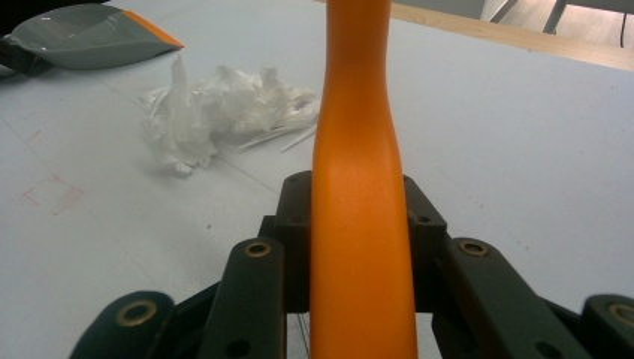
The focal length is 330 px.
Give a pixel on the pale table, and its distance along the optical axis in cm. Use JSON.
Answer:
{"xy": [507, 127], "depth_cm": 26.5}

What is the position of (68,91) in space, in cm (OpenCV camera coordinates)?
(-26.3, -9.2, 34.1)

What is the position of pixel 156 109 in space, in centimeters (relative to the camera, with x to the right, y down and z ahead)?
(-10.7, -4.6, 21.6)

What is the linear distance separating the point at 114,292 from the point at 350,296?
0.585 feet

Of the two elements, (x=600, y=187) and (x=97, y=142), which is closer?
(x=600, y=187)

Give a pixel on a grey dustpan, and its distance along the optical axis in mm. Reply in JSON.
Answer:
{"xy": [82, 38], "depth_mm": 418}

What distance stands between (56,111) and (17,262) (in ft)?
0.590

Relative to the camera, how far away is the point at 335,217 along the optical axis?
2.95 inches

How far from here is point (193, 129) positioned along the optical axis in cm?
22.8

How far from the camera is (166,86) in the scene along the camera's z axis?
0.340m

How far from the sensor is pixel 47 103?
1.075 ft

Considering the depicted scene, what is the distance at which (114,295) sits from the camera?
18.5 centimetres

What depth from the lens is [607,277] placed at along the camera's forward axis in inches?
7.03

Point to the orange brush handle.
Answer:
(358, 141)

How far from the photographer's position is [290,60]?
361 mm

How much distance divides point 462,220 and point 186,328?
18.7cm

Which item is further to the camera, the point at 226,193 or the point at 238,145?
the point at 238,145

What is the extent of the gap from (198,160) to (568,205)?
261 millimetres

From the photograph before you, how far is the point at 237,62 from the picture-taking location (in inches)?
14.38

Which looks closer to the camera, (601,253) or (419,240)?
(419,240)
